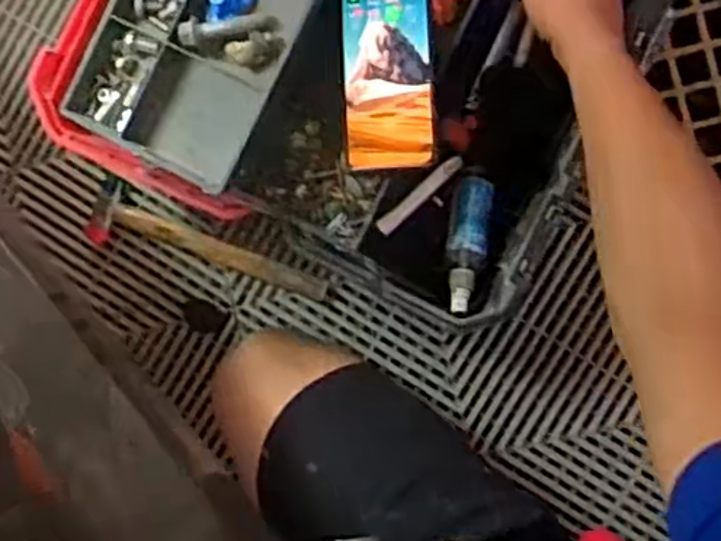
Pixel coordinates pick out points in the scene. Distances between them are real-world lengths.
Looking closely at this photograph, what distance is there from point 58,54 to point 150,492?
395 millimetres

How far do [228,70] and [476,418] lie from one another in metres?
0.418

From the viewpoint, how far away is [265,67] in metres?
0.657

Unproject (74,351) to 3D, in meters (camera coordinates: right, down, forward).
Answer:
(-0.171, 0.047, 0.528)

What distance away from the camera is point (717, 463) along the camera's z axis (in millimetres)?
338

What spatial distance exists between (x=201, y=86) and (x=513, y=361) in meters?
0.400

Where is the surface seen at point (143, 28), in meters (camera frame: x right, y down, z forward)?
(-0.173, -0.194, 0.678)

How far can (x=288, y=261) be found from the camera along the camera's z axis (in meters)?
0.870

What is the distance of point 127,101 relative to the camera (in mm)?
681

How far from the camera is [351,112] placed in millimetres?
678

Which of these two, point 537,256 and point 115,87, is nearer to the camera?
point 115,87

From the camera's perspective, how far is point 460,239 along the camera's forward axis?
0.752 m

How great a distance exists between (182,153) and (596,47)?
12.85 inches

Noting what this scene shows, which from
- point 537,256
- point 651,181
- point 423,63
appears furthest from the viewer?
point 537,256

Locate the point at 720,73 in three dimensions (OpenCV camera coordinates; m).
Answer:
(0.363, -0.199, 0.846)

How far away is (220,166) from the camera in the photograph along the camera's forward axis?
0.663m

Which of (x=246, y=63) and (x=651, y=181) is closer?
(x=651, y=181)

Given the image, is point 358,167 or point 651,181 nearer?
point 651,181

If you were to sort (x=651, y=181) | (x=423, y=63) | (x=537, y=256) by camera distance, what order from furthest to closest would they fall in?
1. (x=537, y=256)
2. (x=423, y=63)
3. (x=651, y=181)

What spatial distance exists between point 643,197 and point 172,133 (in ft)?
1.248

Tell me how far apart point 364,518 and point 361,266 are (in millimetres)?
206

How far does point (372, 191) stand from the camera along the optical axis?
0.692 metres

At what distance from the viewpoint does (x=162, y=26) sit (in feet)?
2.214
